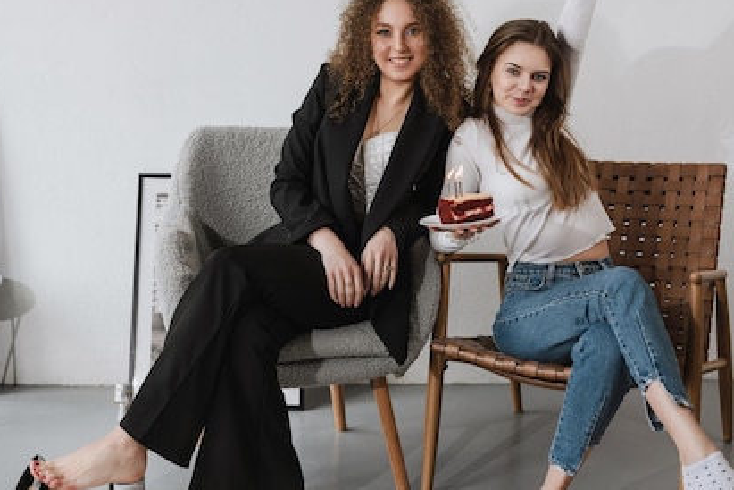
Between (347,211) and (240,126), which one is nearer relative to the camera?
(347,211)

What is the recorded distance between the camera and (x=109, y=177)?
10.5ft

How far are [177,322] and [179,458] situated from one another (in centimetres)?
29

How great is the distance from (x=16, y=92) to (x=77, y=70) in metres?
0.21

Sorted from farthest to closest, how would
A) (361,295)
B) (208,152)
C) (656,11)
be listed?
(656,11) > (208,152) > (361,295)

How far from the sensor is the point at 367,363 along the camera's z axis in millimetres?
2323

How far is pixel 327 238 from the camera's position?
7.76 feet

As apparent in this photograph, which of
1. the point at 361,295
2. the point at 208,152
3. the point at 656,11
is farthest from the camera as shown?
the point at 656,11

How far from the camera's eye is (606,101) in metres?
3.26

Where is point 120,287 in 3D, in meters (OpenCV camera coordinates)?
(-0.83, 0.14, 3.27)

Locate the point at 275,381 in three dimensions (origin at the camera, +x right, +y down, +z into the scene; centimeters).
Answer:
(-20, 31, 218)

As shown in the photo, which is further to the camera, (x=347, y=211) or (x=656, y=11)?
(x=656, y=11)

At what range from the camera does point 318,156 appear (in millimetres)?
2510

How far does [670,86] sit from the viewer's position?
3266mm

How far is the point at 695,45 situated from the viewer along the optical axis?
3245mm

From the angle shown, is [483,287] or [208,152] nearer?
[208,152]

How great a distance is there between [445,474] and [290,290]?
0.73m

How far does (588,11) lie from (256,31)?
1.14 metres

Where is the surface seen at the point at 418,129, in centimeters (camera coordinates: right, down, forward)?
(13, -29, 244)

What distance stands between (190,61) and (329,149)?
35.7 inches

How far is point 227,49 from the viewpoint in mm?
3162

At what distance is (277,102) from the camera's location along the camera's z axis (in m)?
3.20

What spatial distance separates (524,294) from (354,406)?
3.13ft
